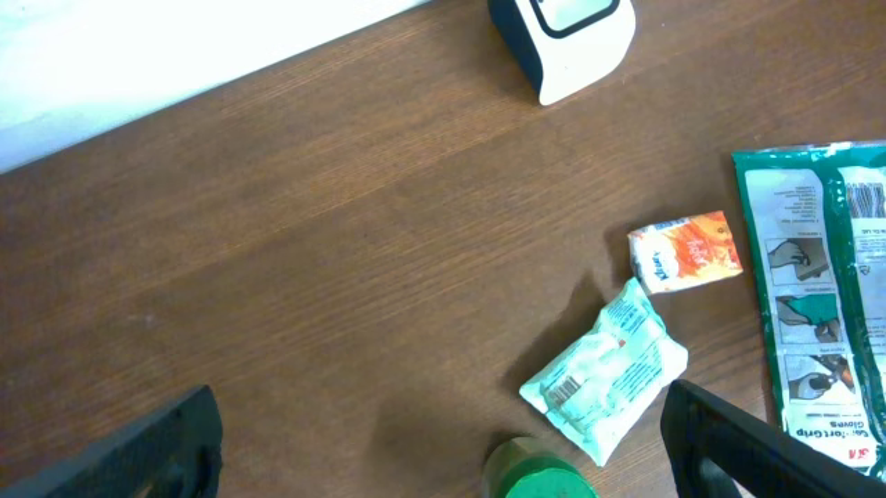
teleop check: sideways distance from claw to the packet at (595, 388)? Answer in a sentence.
In the left-right direction, the packet at (595, 388) is displaced from the claw by 11.5 centimetres to the right.
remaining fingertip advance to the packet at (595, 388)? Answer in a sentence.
The axial distance from the jaws to the packet at (595, 388) is 18.9 centimetres.
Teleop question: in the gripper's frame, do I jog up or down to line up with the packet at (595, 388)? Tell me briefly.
Go down.
